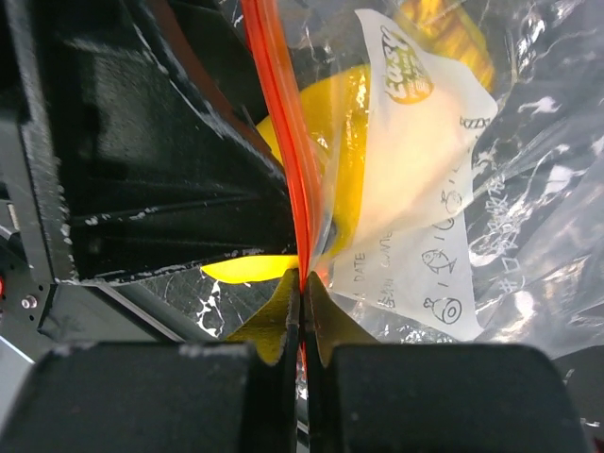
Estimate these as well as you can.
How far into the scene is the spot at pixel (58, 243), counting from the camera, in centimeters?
approximately 9 centimeters
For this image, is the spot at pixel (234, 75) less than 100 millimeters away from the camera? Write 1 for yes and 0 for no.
0
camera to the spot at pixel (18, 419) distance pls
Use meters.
approximately 0.03 meters
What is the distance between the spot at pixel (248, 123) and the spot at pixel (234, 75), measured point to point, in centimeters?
approximately 7 centimeters
